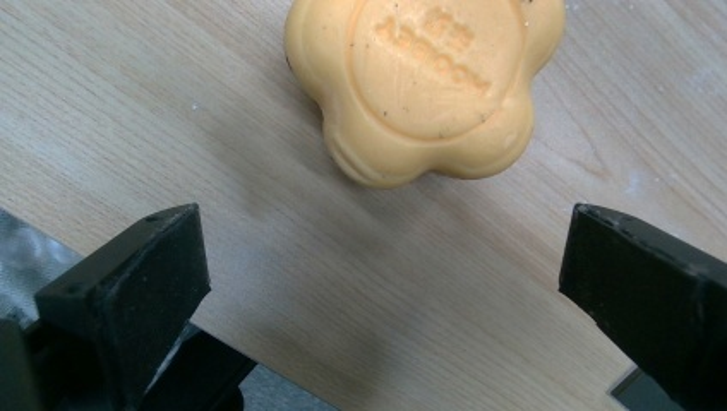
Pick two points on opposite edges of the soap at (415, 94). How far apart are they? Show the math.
Real span ≈ 5.1 cm
Opposite edges: (307, 94), (528, 94)
Span in pixels = 528 - 307 = 221 px
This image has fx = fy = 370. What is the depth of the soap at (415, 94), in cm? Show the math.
Depth = focal length * real span / span in pixels = 370 * 5.1 / 221 = 8.5 cm
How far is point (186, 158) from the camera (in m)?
0.115
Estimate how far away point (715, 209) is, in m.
0.127
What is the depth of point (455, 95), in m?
0.081
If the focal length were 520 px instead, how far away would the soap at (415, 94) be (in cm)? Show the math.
Depth = focal length * real span / span in pixels = 520 * 5.1 / 221 = 12.0 cm
